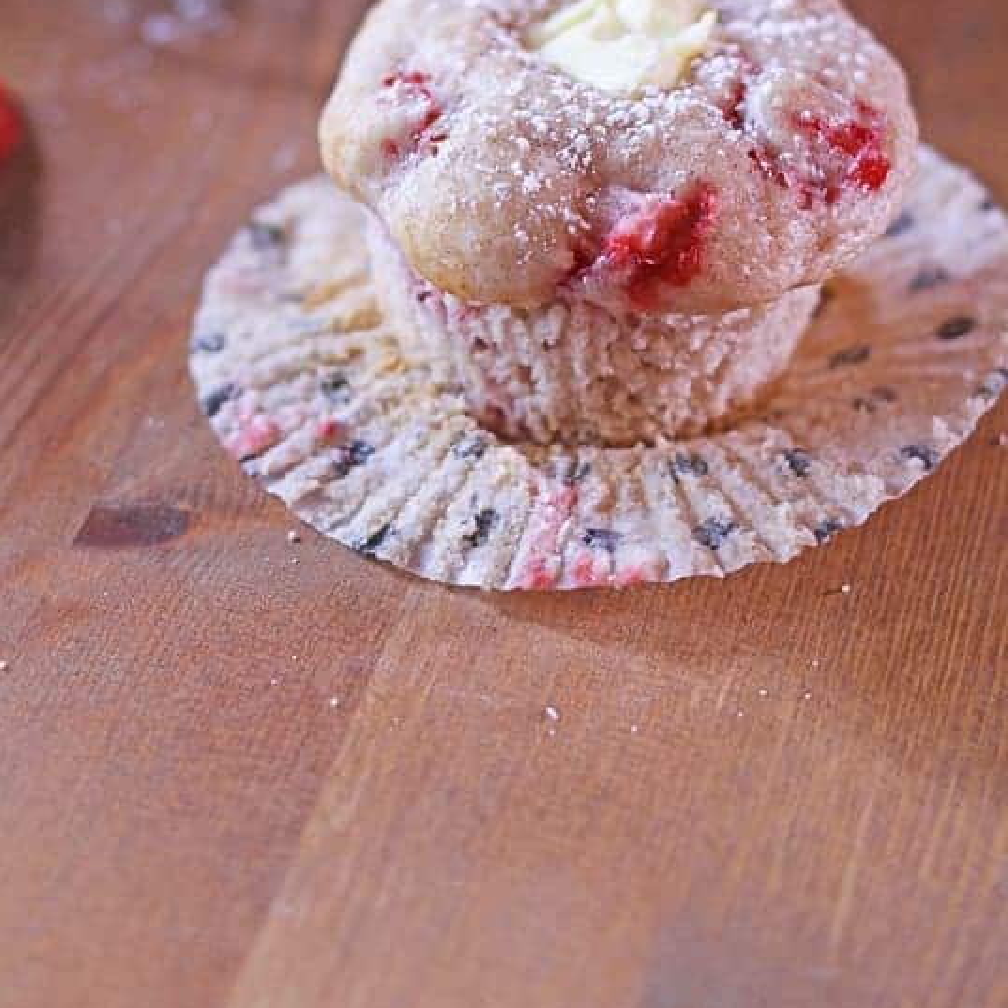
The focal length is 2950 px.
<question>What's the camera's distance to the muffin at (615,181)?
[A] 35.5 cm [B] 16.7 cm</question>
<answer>A</answer>
